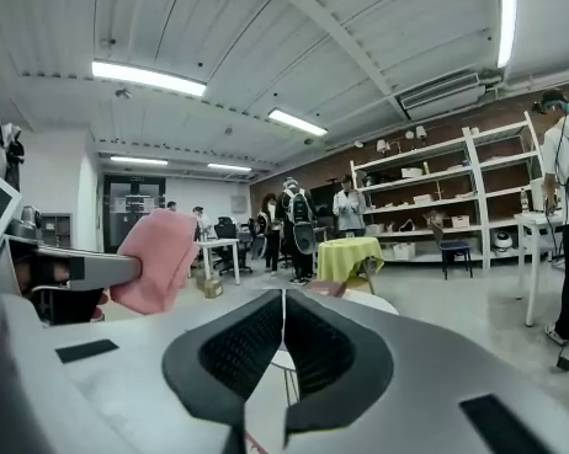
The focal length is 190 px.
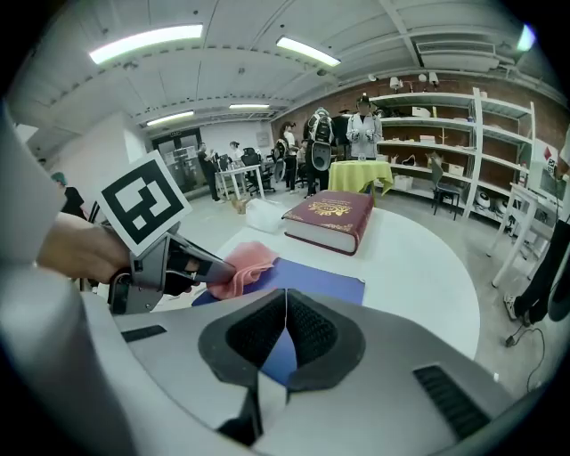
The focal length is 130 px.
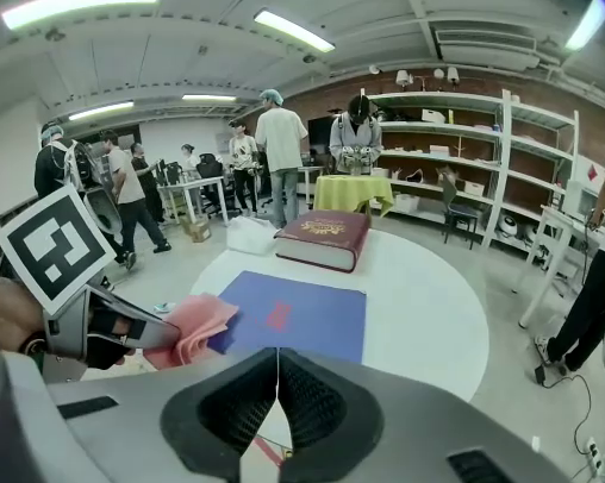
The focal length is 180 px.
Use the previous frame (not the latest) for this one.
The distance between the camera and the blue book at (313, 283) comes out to 0.6 feet.
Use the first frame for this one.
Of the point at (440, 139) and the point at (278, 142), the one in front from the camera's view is the point at (440, 139).
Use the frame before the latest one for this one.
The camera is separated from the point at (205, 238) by 5.7 feet.
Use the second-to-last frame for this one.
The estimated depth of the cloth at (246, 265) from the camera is 0.7 feet.
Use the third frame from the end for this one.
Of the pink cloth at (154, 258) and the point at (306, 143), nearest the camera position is the pink cloth at (154, 258).
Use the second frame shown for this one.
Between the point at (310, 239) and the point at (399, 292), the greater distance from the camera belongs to the point at (310, 239).
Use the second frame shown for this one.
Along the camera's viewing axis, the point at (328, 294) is 0.5 feet out.
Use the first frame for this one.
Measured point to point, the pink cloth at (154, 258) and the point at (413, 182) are 10.9 feet apart.
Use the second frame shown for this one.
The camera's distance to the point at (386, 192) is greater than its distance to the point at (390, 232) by 6.6 feet.
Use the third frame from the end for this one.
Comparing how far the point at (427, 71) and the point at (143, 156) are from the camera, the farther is the point at (143, 156).
